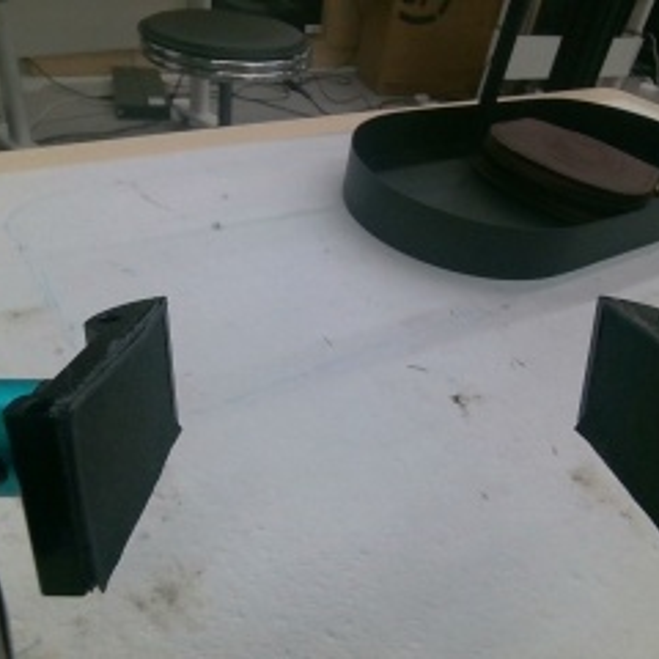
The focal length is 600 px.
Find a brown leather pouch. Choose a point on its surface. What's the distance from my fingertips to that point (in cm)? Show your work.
Where the fingertips would meet: at (377, 369), depth ≈ 11.4 cm
Brown leather pouch: at (575, 177), depth ≈ 35.0 cm
Forward = object depth - fingertip depth = 35.0 - 11.4 = 23.6 cm
Right of the fingertips ≈ 13.6 cm
Down from the fingertips ≈ -9.7 cm
Total distance = √(forward² + right² + down²) = √(23.6² + 13.6² + (-9.7)²) = 28.9 cm
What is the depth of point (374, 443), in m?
0.208
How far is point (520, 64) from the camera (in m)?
2.149
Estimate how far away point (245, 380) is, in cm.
22.4
